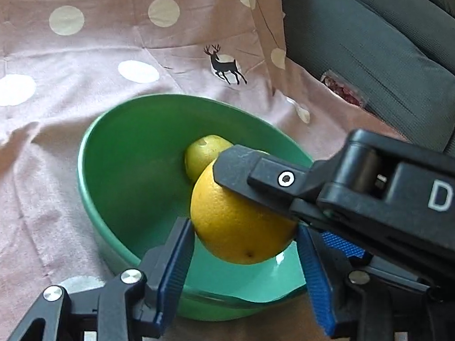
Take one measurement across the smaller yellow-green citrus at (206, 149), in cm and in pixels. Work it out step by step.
Physical size ≈ 4.6 cm
Edge pixels: (185, 170), (220, 136)
Size in pixels = √((220 - 185)² + (170 - 136)²) = 49 px
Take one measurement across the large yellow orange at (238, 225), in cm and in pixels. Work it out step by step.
Physical size ≈ 4.6 cm
Edge pixels: (192, 190), (277, 255)
Size in pixels = √((277 - 192)² + (255 - 190)²) = 107 px
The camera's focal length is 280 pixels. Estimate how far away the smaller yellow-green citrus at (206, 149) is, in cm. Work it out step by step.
Depth = focal length · physical size / size in pixels = 280 · 4.6 / 49 = 26.3 cm
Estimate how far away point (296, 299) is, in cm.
21.1
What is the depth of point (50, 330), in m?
0.047
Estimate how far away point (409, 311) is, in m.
0.062
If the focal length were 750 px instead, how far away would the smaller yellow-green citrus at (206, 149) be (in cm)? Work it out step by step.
Depth = focal length · physical size / size in pixels = 750 · 4.6 / 49 = 70.4 cm
